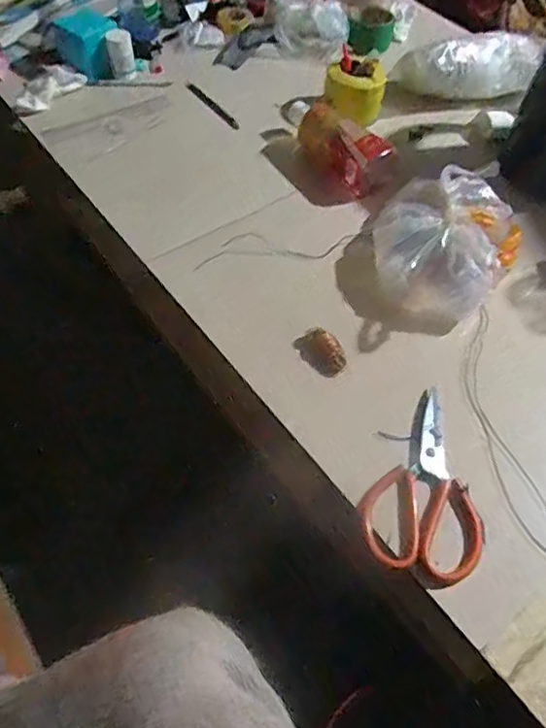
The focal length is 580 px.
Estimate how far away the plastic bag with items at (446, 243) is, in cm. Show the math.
Opposite edges: (453, 165), (453, 322)
Actual span parallel to the image plane ≈ 18.8 cm
Apparent span = 322 − 165 = 157 px
Distance = focal length × actual span / apparent span = 580 × 18.8 / 157 = 69.5 cm
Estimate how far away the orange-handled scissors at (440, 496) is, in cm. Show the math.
Opposite edges: (418, 403), (477, 566)
Actual span parallel to the image plane ≈ 16.7 cm
Apparent span = √((477 − 418)² + (566 − 403)²) = 173 px
Distance = focal length × actual span / apparent span = 580 × 16.7 / 173 = 56.0 cm
